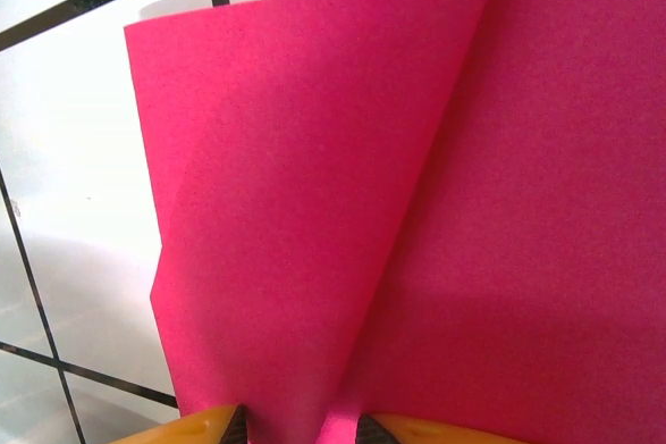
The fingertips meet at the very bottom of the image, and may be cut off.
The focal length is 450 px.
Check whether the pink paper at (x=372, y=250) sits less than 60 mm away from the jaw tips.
yes

